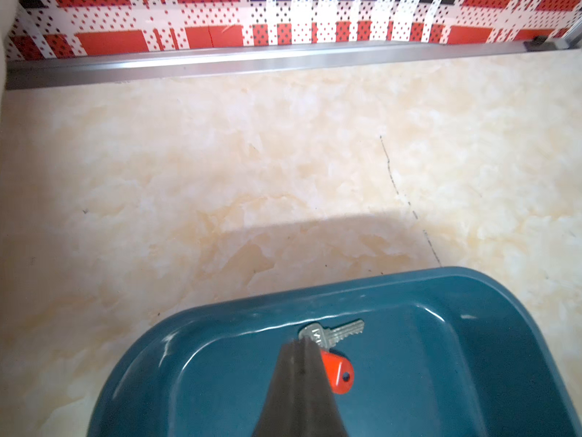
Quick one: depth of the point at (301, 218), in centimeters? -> 22.5 centimeters.
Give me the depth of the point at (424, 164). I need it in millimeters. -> 257 millimeters.
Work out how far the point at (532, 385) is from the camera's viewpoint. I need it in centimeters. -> 14.6 centimeters.
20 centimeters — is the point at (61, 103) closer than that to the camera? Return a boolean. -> False
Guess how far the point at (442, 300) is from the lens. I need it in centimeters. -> 19.2 centimeters.
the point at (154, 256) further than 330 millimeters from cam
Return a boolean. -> False
